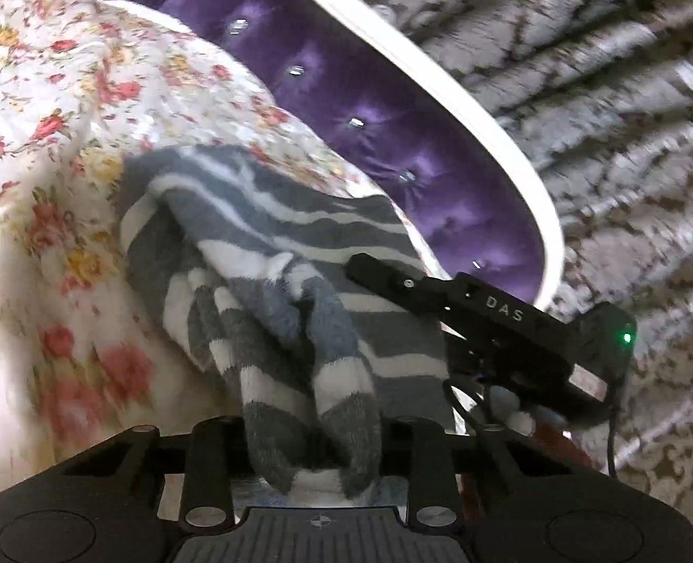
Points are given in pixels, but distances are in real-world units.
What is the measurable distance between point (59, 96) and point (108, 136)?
0.04 m

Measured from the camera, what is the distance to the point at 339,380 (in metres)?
0.10

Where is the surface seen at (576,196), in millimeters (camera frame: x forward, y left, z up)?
(553, -379, 146)

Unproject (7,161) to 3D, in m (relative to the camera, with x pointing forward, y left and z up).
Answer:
(0.130, 0.163, 0.064)

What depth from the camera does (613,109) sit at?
14.95 inches

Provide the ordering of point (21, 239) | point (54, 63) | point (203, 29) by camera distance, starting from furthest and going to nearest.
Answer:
point (203, 29)
point (54, 63)
point (21, 239)

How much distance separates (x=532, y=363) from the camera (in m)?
0.20

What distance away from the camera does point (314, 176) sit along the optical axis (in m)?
0.38

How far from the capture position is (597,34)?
0.36m

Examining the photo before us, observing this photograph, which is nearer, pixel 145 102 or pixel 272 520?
pixel 272 520

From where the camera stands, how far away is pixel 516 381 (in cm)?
21.9

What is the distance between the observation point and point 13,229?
112 millimetres

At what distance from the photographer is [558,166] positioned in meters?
0.53

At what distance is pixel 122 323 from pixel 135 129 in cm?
14.5

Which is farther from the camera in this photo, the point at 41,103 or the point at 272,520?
the point at 41,103

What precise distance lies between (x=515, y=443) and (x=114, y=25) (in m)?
0.40

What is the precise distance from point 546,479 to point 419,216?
0.47m

